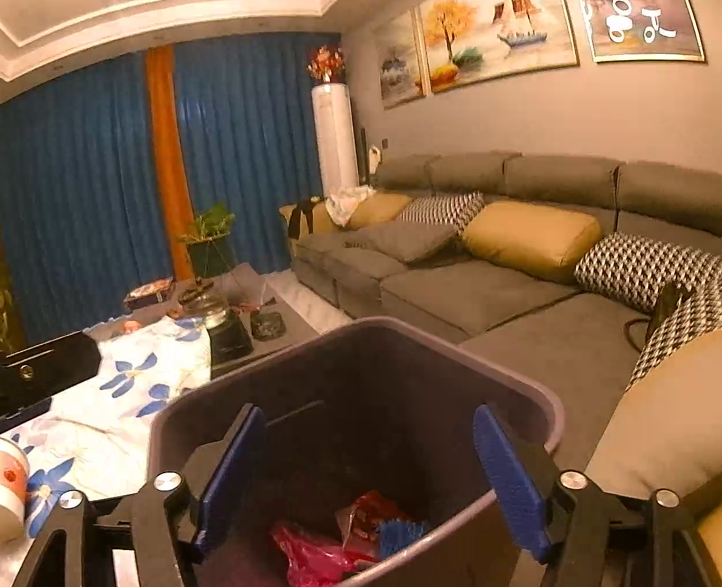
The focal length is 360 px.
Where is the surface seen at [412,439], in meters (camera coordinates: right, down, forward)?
(0.049, 0.138, 0.318)

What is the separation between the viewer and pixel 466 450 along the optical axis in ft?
0.81

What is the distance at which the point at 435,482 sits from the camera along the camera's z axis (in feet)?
0.99

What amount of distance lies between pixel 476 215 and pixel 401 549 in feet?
5.37

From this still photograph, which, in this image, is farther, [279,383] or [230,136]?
[230,136]

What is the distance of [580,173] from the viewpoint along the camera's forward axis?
4.272 ft

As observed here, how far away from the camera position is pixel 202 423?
0.902 ft

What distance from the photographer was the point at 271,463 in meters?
0.30

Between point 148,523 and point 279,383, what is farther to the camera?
point 279,383

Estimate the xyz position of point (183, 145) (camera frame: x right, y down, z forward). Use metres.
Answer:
(-1.556, -1.329, 2.676)

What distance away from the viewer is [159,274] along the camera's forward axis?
2816 mm

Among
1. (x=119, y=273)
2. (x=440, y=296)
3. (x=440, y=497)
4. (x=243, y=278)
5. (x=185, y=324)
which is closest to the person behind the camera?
(x=440, y=497)

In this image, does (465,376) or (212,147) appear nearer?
(465,376)

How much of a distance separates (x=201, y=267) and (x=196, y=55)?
261.1cm

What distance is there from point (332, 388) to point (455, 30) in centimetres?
246.9

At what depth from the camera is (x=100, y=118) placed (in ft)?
7.32

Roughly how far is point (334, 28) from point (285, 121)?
116.1cm

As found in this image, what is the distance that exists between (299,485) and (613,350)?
0.81m

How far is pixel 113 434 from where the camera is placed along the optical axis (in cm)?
28.1

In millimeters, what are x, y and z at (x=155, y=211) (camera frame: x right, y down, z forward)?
(-1786, -747, 2694)

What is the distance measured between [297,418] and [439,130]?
2.48 meters

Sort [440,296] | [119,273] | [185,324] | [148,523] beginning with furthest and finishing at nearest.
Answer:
1. [119,273]
2. [440,296]
3. [185,324]
4. [148,523]

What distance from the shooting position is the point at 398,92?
2585 mm
